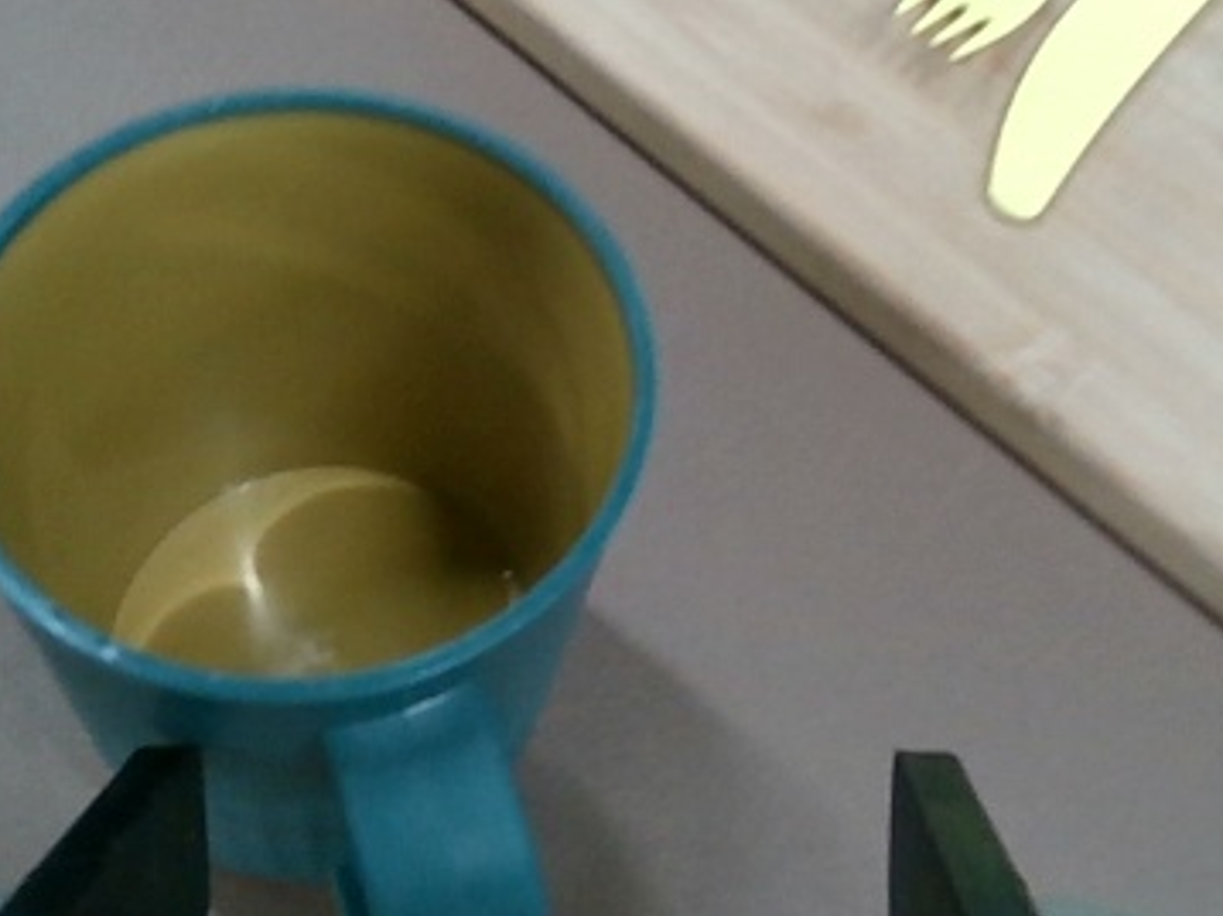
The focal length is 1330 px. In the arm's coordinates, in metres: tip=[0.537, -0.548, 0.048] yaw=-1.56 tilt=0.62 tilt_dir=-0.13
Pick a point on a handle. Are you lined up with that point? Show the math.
Handle: at (438, 886)
Where the gripper would land if lowered vertically: (546, 840)
Gap right in the picture ≈ -0.012 m
Gap up in the picture ≈ -0.008 m
Picture right, in the arm's axes = (cos(yaw), sin(yaw)) = (cos(-1.56), sin(-1.56)) = (0.011, -1.000)
Picture up, in the arm's axes = (-sin(yaw), cos(yaw)) = (1.000, 0.011)
Move = gap right * picture right + gap up * picture up = -0.012 * (0.011, -1.000) + (-0.008) * (1.000, 0.011) = (-0.008, 0.012) m
Goal = tip + move = (0.537, -0.548) + (-0.008, 0.012) = (0.529, -0.536) m
Distance to move = sqrt((-0.008)^2 + 0.012^2) = 0.014 m
Lined up (within 0.02 m)? 0.014 < 0.02, so yes
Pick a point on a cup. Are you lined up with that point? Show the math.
Cup: at (288, 384)
Where the gripper would land if lowered vertically: (546, 840)
Gap right in the picture ≈ -0.043 m
Gap up in the picture ≈ 0.077 m
Picture right, in the arm's axes = (cos(yaw), sin(yaw)) = (cos(-1.56), sin(-1.56)) = (0.011, -1.000)
Picture up, in the arm's axes = (-sin(yaw), cos(yaw)) = (1.000, 0.011)
Move = gap right * picture right + gap up * picture up = -0.043 * (0.011, -1.000) + 0.077 * (1.000, 0.011) = (0.077, 0.044) m
Goal = tip + move = (0.537, -0.548) + (0.077, 0.044) = (0.614, -0.504) m
Distance to move = sqrt(0.077^2 + 0.044^2) = 0.089 m
Lined up (within 0.02 m)? 0.089 >= 0.02, so no
